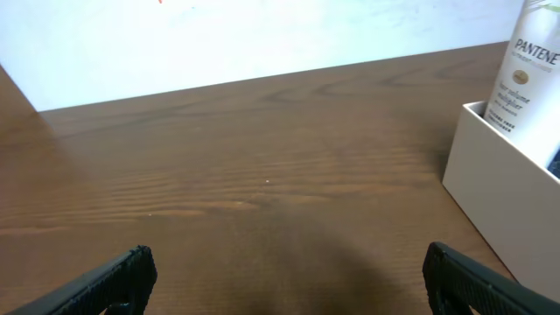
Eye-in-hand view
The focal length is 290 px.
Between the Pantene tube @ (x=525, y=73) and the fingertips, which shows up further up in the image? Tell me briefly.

In the image, the Pantene tube @ (x=525, y=73) appears further up.

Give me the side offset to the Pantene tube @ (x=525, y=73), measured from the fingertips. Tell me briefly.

Around 15.7 centimeters right.

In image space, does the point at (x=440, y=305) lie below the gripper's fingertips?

Yes.

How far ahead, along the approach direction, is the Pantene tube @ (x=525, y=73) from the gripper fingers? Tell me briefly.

Looks like 11.6 centimeters.

